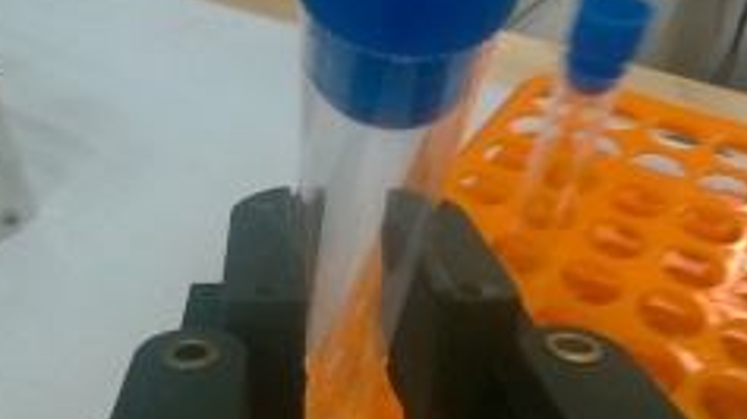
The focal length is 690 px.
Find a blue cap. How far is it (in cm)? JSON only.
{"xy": [616, 11], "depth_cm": 15.2}
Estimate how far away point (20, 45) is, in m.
0.433
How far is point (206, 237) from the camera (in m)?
0.296
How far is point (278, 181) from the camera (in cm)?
32.2
